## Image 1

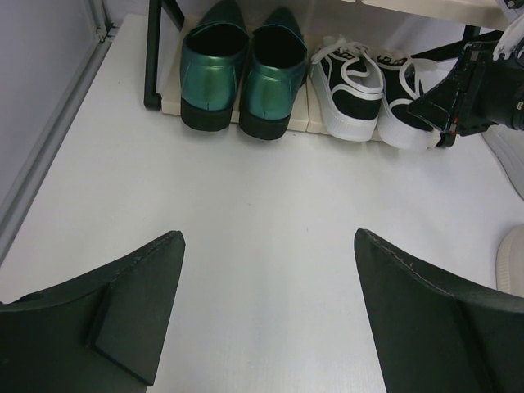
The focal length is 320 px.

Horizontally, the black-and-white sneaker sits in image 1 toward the right.
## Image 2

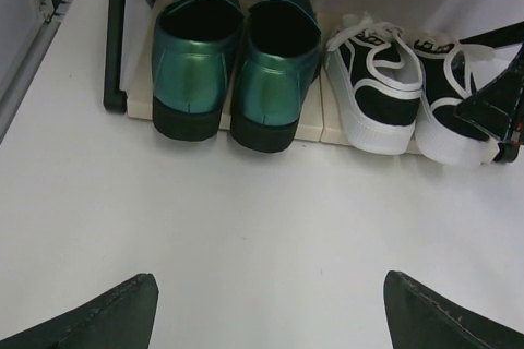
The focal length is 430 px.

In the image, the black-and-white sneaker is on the right.
